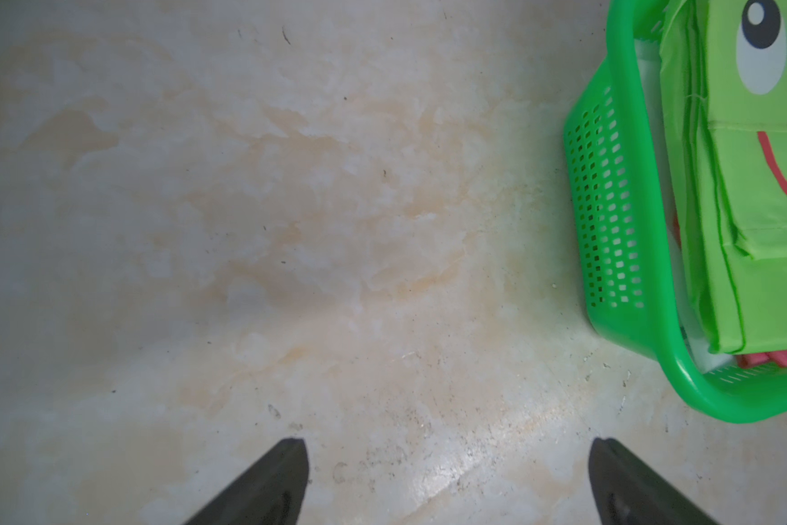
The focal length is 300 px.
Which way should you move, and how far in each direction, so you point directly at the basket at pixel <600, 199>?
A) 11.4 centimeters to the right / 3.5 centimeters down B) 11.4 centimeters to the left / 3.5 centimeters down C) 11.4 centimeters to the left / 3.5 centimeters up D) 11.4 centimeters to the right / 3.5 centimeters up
D) 11.4 centimeters to the right / 3.5 centimeters up
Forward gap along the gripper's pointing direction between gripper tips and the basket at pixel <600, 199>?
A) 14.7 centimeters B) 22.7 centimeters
A) 14.7 centimeters
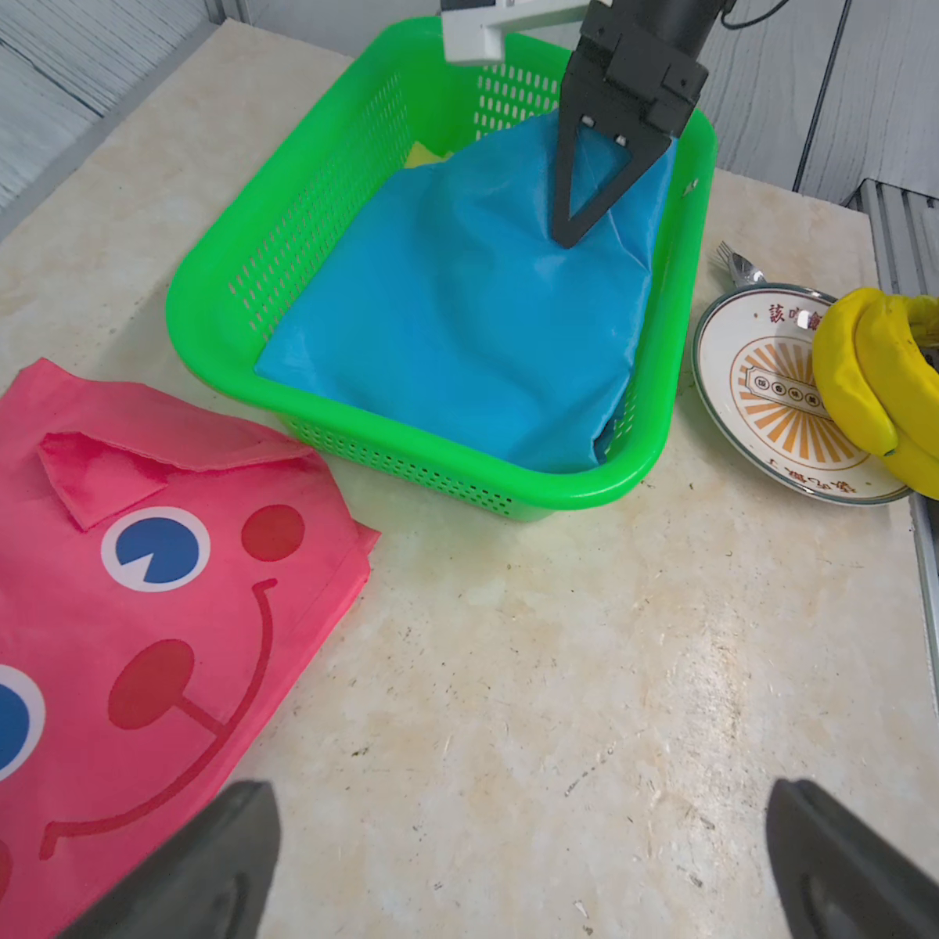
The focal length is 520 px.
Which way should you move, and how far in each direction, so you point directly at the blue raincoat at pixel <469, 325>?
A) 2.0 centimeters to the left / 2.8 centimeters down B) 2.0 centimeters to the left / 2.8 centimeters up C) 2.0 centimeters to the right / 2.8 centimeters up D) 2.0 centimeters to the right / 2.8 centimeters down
B) 2.0 centimeters to the left / 2.8 centimeters up
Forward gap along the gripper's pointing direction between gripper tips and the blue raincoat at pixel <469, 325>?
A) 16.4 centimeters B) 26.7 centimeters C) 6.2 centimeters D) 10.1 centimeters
B) 26.7 centimeters
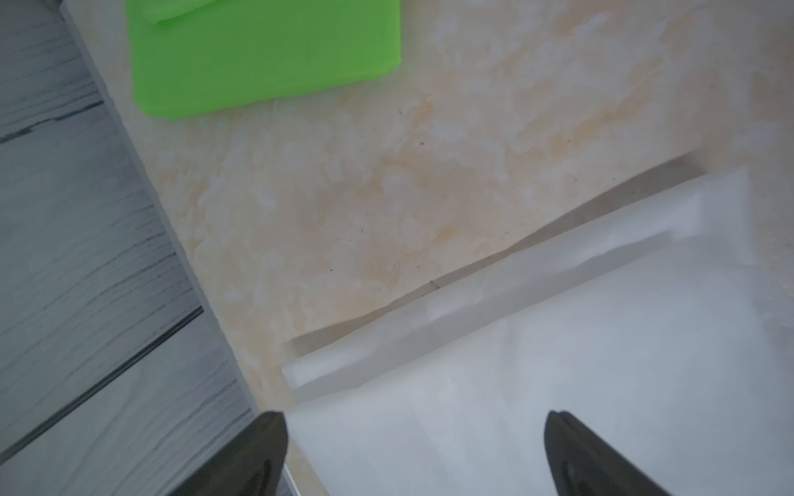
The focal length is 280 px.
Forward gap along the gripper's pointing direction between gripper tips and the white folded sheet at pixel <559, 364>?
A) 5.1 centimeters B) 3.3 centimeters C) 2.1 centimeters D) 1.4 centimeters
A) 5.1 centimeters
